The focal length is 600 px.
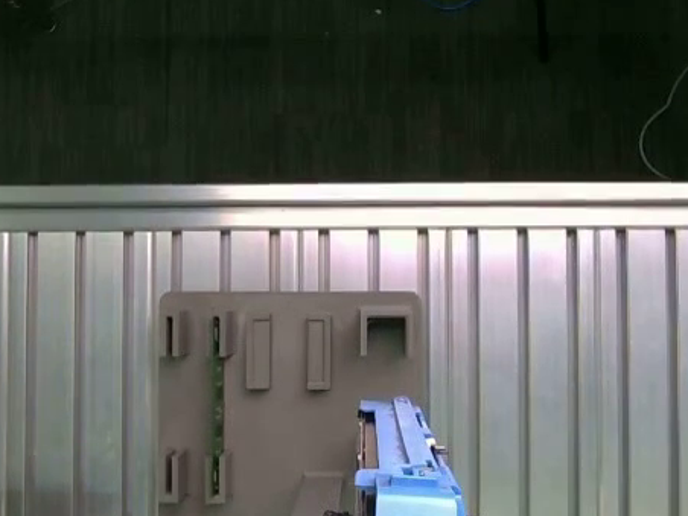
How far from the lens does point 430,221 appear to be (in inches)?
19.05

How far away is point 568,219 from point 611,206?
3.6cm

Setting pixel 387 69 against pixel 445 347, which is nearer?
pixel 445 347

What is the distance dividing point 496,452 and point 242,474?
0.201 metres

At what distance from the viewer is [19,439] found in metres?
0.488

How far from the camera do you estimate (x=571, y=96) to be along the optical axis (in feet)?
4.269

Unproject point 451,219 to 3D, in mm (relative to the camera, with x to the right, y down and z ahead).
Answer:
(86, -30, 483)

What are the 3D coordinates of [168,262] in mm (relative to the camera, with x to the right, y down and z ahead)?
(-142, 4, 491)

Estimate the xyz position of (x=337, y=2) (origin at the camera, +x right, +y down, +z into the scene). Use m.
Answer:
(-0.015, -0.559, 1.339)

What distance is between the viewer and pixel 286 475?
18.25 inches

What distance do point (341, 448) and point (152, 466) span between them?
154 mm

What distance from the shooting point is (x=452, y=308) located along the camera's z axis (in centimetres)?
47.9

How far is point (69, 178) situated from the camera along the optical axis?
1.343 m

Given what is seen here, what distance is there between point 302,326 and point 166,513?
0.178m

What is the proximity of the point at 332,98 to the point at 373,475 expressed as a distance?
4.104 ft

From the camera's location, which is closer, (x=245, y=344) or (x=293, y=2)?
(x=245, y=344)

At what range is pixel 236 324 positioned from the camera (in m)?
0.471

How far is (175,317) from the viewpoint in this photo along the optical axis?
459mm

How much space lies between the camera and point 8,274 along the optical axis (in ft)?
1.630

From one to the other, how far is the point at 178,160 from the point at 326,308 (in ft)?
3.152

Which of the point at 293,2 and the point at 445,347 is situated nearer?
the point at 445,347
